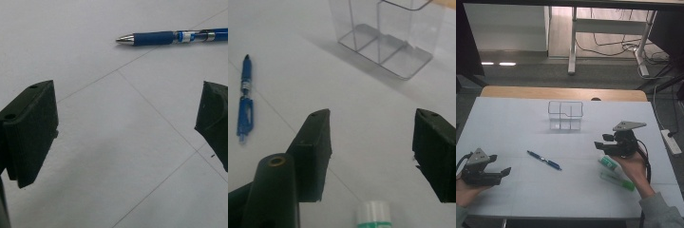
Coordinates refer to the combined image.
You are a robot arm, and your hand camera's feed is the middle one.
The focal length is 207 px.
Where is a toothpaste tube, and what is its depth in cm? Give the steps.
Position in the image: (371, 215)
Edges: (356, 214), (389, 214)
Span in the image = 389 - 356 = 33 px
Real span ~ 2.4 cm
Depth = focal length * real span / span in the image = 207 * 2.4 / 33 = 15.1 cm
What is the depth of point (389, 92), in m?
0.236
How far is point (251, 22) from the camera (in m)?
0.364
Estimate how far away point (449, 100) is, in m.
0.221
